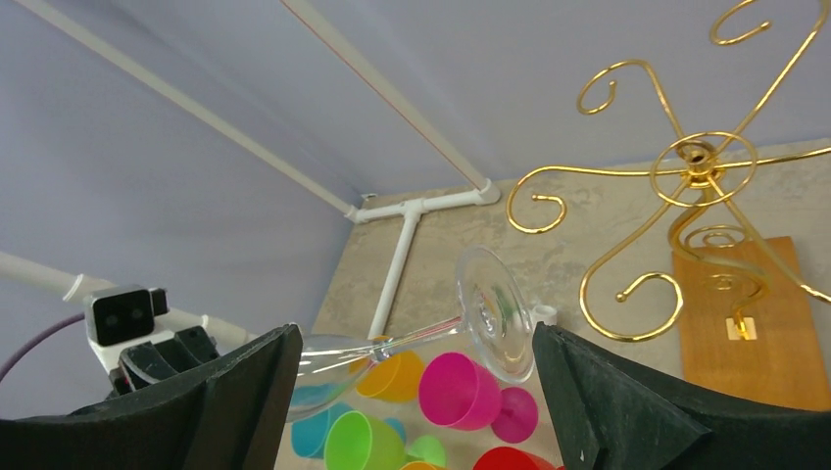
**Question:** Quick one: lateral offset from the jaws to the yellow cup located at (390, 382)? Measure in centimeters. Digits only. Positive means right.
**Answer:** -4.0

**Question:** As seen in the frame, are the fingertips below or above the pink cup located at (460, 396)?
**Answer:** Above

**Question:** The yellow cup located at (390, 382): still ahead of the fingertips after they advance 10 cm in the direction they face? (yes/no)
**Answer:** Yes

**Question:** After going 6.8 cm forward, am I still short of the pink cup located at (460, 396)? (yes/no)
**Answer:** Yes

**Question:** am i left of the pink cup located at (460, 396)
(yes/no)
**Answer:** Yes

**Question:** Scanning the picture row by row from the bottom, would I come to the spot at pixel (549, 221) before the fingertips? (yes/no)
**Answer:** No

